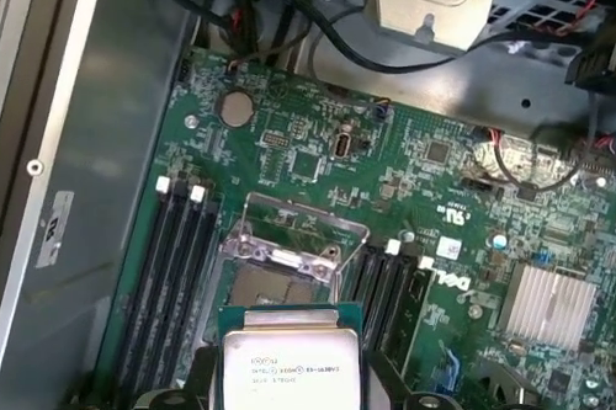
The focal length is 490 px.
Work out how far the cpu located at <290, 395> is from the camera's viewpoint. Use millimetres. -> 134 mm
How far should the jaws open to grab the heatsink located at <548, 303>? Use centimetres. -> 5 cm
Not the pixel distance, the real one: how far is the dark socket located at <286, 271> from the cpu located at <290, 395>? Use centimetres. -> 16 cm
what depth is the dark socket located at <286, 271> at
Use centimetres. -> 29 cm
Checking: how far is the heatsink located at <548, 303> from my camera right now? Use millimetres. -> 280 mm
